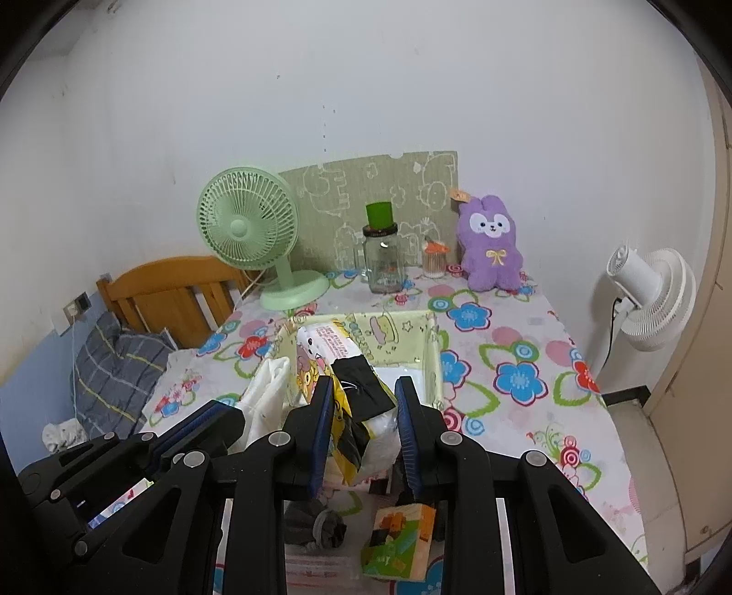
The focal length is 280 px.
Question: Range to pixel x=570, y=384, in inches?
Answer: 12.2 inches

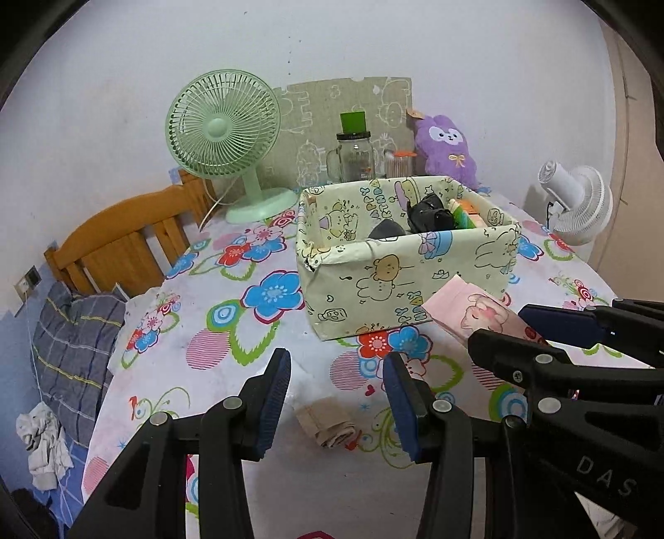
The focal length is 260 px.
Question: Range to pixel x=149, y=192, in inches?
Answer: 22.3 inches

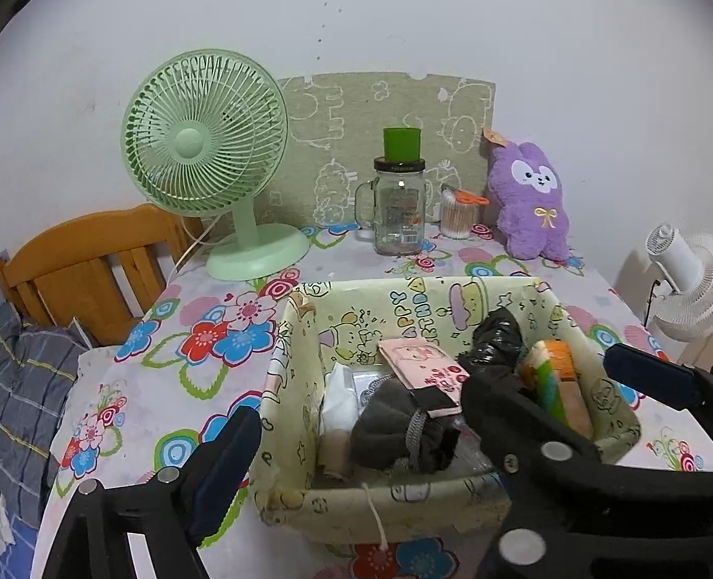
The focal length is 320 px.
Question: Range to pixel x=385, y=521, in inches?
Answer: 3.9 inches

